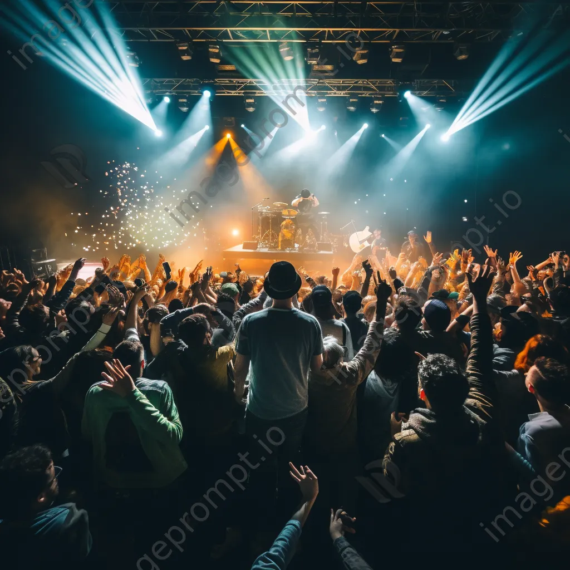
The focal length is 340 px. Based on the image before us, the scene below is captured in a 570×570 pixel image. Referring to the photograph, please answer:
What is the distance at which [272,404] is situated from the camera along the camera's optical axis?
2.07 m

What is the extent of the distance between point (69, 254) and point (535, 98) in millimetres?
16294

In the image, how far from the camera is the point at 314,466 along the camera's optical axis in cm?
235

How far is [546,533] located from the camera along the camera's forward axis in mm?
1374

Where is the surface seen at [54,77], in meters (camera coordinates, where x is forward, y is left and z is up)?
(9.90, 6.78, 6.12)

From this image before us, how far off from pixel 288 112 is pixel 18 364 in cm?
1447

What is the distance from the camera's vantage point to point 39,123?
399 inches

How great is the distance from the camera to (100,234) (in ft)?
44.4

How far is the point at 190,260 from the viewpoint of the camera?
50.0 ft

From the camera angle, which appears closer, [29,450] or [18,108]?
[29,450]

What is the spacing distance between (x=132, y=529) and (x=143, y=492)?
1.15ft

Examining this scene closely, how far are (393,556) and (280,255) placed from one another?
423 inches

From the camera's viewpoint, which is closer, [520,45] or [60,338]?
[60,338]

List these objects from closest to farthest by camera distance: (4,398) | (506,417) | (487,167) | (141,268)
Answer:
1. (4,398)
2. (506,417)
3. (141,268)
4. (487,167)

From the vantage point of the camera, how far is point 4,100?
354 inches

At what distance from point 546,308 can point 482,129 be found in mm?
10351

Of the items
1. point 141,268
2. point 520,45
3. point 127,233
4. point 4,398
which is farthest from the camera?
point 127,233

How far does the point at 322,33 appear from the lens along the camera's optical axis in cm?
788

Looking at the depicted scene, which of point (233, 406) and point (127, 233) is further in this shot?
point (127, 233)

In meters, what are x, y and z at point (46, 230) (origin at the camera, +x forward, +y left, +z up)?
(11.43, 8.11, 1.87)

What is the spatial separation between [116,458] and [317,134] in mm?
16291

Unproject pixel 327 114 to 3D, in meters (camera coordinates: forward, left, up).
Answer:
(14.25, -1.81, 7.21)

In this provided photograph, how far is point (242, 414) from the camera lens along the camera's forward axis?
2697 mm
